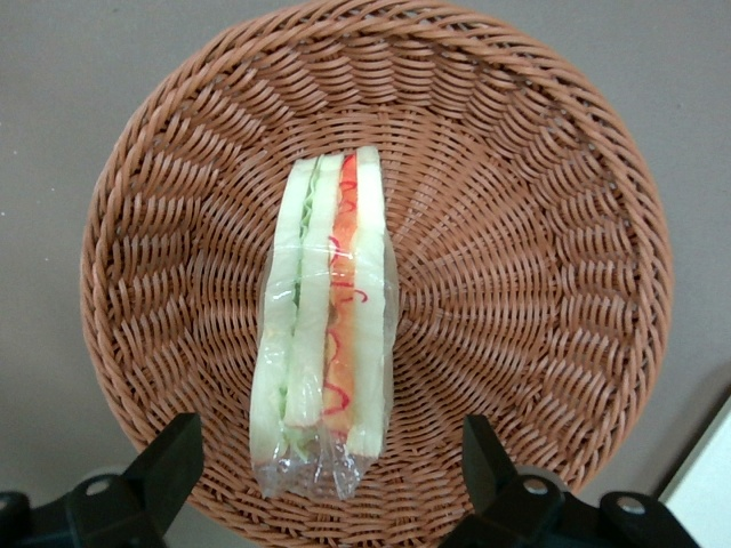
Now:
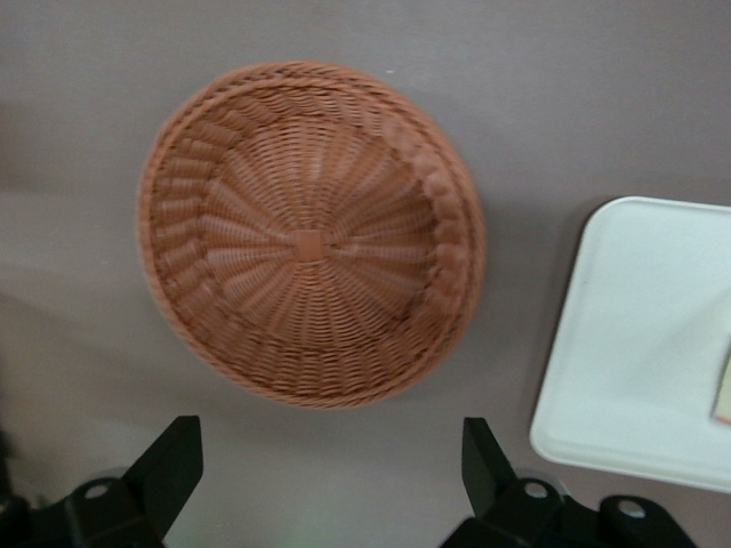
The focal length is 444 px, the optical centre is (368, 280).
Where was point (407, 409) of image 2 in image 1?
out of view
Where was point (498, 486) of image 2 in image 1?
on the gripper
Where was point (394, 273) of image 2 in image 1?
[469, 376]
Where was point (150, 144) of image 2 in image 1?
[166, 64]
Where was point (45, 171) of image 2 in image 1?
out of view
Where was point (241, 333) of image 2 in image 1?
[201, 397]
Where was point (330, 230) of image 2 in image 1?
[402, 287]
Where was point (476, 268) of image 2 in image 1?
[624, 417]
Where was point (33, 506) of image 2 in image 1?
on the gripper
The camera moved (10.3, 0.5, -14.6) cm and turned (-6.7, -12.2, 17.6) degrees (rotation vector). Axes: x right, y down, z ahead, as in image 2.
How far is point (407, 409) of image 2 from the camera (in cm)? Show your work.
In image 1: out of view, so can't triangulate
Depth ≈ 46.0 cm
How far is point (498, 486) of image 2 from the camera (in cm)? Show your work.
In image 1: it moves with the camera, so can't triangulate
Depth ≈ 11.1 cm
